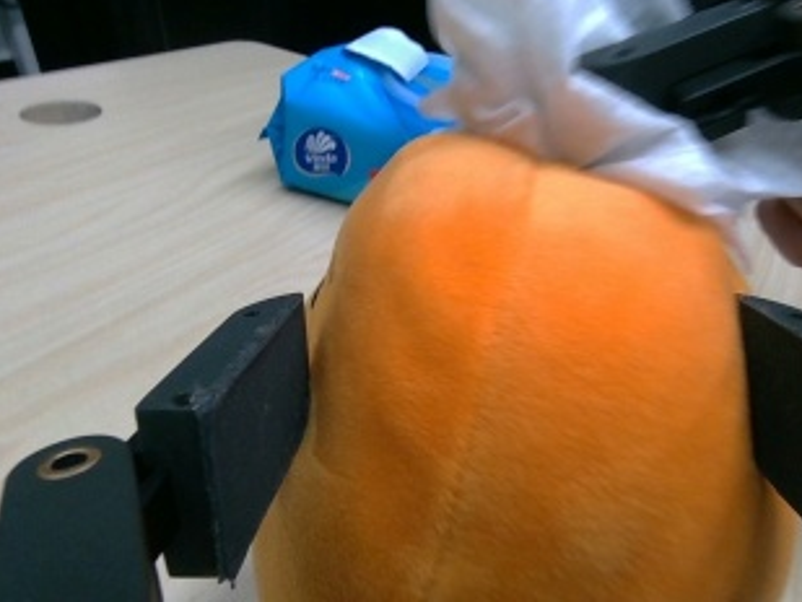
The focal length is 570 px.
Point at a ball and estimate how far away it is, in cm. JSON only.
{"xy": [525, 369], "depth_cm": 7.4}
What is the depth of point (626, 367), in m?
0.075
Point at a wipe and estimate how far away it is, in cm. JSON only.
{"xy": [564, 71], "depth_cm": 9.6}
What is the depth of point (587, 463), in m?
0.073
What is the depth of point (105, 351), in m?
0.223
